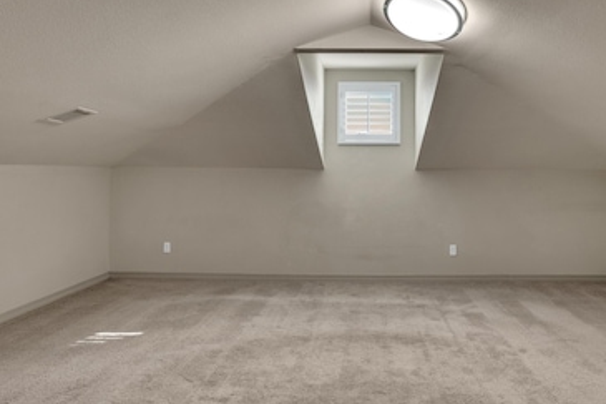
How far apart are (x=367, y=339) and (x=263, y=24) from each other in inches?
91.4

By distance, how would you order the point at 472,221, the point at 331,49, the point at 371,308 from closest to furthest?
the point at 331,49
the point at 371,308
the point at 472,221

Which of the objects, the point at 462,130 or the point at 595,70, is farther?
the point at 462,130

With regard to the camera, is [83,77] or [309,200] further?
[309,200]

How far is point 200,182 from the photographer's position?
20.1 ft

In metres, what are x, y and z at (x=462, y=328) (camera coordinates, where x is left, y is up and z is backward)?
(-1.28, -1.01, -4.09)

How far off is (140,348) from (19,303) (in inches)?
62.4

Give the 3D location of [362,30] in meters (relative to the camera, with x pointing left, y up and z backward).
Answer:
(-0.45, 1.28, -3.80)

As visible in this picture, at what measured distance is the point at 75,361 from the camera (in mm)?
3619

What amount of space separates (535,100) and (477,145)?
1.14 m

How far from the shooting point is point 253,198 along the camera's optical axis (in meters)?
6.04

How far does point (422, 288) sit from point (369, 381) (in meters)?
2.59

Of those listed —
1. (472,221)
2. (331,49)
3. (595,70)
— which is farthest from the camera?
(472,221)

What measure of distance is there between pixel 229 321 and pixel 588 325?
2.94 m

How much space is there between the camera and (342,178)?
19.3 feet

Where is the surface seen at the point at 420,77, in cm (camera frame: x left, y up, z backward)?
(-122, 128, -518)

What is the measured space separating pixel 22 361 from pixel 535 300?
13.9ft

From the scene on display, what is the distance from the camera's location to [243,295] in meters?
5.37

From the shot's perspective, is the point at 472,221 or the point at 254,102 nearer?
the point at 254,102

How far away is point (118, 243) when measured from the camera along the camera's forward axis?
248 inches

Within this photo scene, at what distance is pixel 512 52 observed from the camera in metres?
3.12

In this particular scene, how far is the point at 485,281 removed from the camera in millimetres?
5702

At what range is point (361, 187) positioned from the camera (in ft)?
19.2
